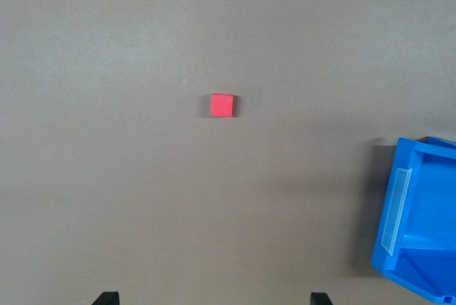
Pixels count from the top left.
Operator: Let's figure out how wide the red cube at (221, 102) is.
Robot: ~3.6 centimetres
